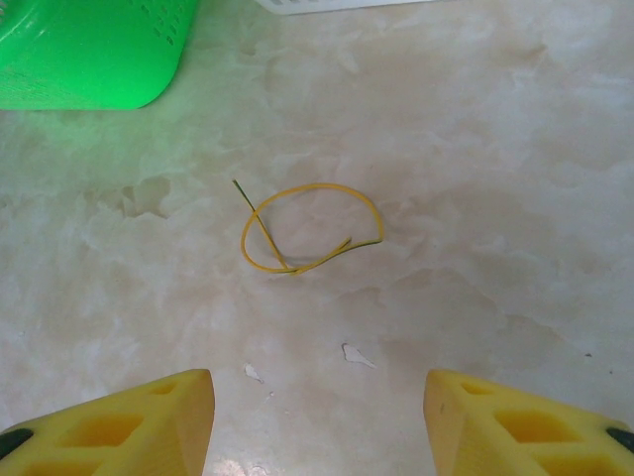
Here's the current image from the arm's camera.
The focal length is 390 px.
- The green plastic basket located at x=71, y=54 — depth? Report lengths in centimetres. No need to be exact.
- Around 18 centimetres
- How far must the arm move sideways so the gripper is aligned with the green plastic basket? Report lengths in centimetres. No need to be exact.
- Left 12 centimetres
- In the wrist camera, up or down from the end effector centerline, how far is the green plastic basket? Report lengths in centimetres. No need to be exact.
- Up 7 centimetres
